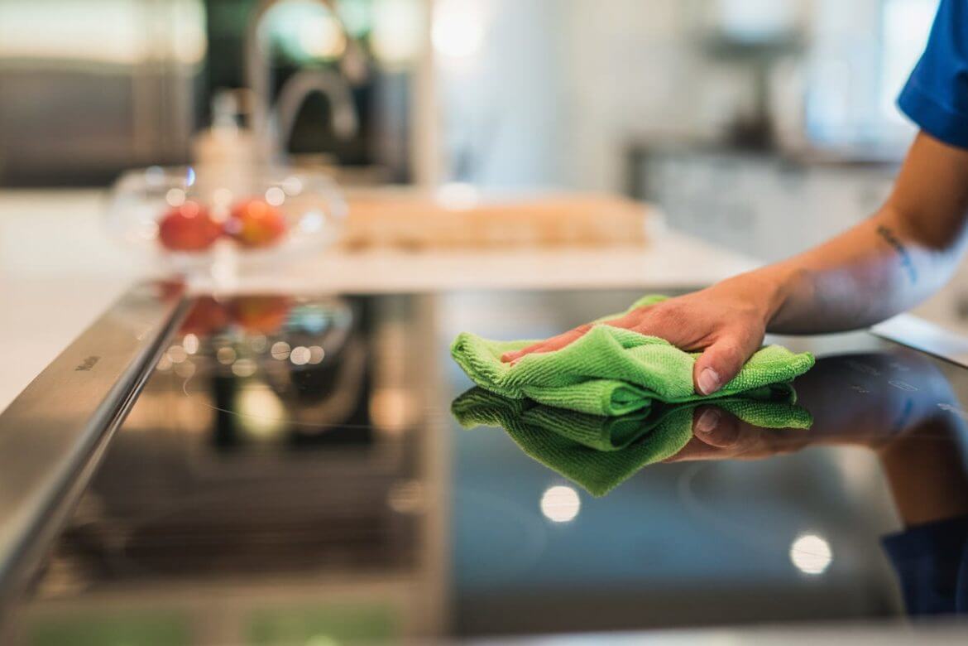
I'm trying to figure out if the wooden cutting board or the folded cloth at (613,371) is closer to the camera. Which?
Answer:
The folded cloth
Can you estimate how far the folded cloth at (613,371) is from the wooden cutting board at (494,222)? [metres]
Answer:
~1.04m
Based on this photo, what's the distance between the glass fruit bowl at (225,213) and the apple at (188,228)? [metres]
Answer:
~0.05m
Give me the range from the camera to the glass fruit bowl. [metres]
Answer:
~1.88m
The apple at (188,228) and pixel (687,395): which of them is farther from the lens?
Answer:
The apple at (188,228)
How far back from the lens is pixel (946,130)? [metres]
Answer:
~1.42m
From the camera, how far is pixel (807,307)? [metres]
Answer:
~1.34m
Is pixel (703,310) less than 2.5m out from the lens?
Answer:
Yes
